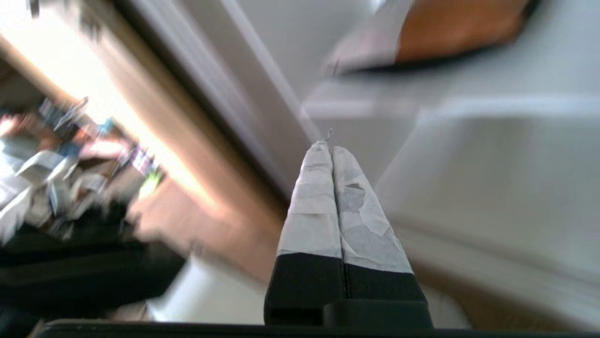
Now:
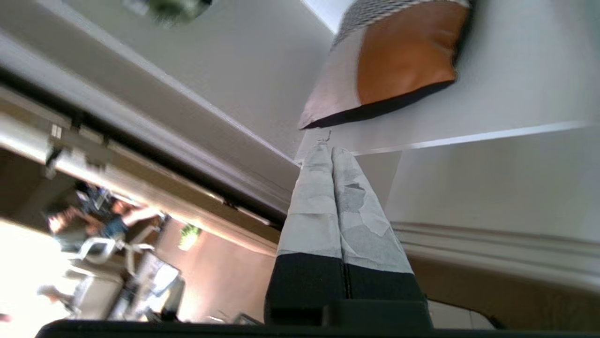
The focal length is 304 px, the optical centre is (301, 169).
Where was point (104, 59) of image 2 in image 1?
out of view
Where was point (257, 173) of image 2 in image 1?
[259, 105]
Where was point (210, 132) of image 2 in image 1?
[229, 40]
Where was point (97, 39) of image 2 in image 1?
out of view
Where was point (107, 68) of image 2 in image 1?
out of view
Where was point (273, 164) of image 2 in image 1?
[278, 104]
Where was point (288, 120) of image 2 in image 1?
[307, 66]
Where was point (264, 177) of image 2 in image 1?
[265, 113]
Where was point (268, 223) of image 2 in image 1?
[248, 170]
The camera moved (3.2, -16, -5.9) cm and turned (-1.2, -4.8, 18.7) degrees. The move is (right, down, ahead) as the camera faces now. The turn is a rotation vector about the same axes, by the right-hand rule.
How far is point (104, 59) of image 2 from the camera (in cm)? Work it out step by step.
In image 1: out of view, so can't triangulate
Depth ≈ 63.7 cm
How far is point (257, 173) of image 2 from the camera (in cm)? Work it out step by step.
In image 1: (259, 105)
Lens distortion: small
With the camera's turn undone = (259, 105) rotated by (1.2, 4.8, -18.7) degrees = (265, 112)
Shift in y = 112 - 173 = -61 px
Pixels from centre = 112 - 169 = -57 px
Depth = (focal length * move down - pixels from centre * move ahead) / shift = (304 * (-16) - (-57) * (-5.9)) / (-61) = (-4864 - 336.3) / (-61) = -5200.3 / (-61) = 85.3 cm
